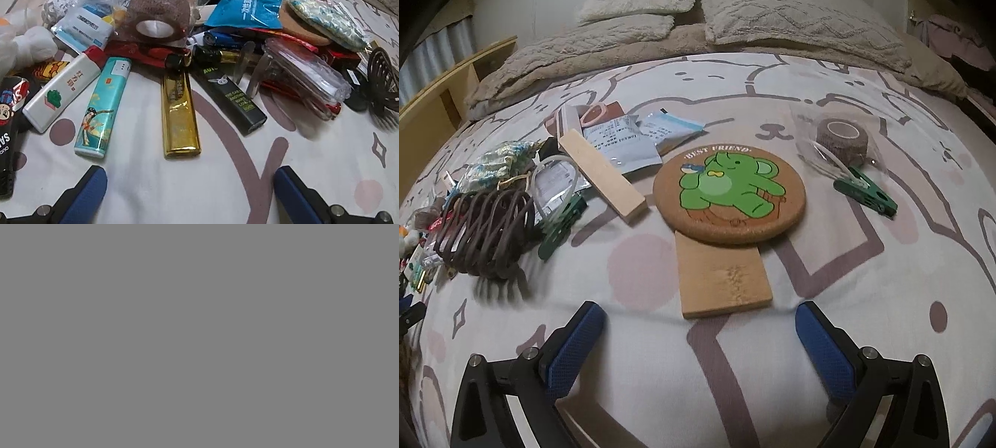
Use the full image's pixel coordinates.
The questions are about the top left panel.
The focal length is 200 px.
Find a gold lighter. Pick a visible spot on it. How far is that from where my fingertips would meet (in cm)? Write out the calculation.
Where the fingertips would meet: pixel (188, 163), depth ≈ 13.1 cm
Gold lighter: pixel (180, 116), depth ≈ 12.3 cm
Ahead = object depth − fingertip depth = 12.3 − 13.1 = -0.8 cm
Right of the fingertips ≈ -0.5 cm
Down from the fingertips ≈ -3.2 cm
Straight-line distance = √(ahead² + right² + down²) = √((-0.8)² + (-0.5)² + (-3.2)²) = 3.3 cm
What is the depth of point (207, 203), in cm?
9.6
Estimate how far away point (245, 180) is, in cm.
10.4
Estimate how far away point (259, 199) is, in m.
0.10
